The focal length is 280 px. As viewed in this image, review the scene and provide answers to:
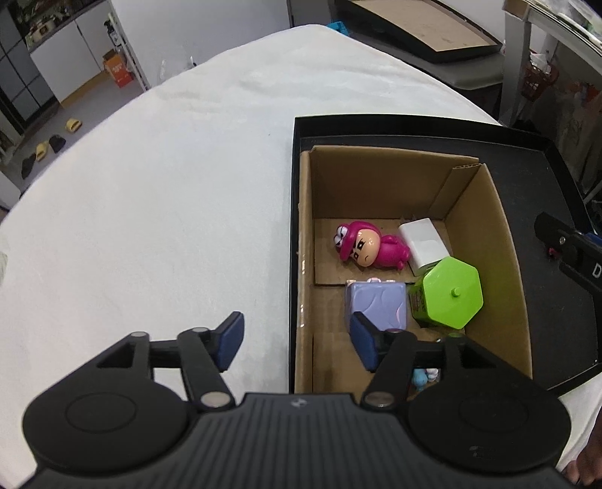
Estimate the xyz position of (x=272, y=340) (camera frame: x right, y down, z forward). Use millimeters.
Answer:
(-22, 79, 238)

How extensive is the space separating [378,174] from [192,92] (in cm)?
41.6

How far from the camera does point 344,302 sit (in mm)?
223

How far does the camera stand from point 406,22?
1.642ft

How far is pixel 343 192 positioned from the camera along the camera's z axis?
0.236 m

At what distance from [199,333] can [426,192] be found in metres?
0.215

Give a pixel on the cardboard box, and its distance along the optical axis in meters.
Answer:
(489, 241), 0.180 meters

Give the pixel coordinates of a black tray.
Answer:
(564,188)

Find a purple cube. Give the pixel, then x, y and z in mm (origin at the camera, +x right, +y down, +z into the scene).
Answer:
[376, 305], at (57, 39, 193)

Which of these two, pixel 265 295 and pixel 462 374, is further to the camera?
pixel 265 295

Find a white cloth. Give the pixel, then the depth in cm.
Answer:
[151,188], 33.7 cm

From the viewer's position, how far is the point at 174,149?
367 millimetres

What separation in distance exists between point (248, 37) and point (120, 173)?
4.415ft

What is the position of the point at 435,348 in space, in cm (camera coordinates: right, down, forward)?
(4.9, 3.4, 8.6)

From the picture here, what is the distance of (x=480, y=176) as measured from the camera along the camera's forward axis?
0.616 ft

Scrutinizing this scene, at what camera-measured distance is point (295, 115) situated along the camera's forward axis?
368mm

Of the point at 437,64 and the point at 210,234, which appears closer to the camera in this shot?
the point at 210,234

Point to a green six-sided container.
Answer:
(450,295)

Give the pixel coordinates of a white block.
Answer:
(423, 241)

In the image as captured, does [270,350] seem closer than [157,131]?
Yes

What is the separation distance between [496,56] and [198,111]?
0.802 metres

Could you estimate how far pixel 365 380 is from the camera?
0.206 m

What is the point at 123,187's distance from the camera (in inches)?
13.69
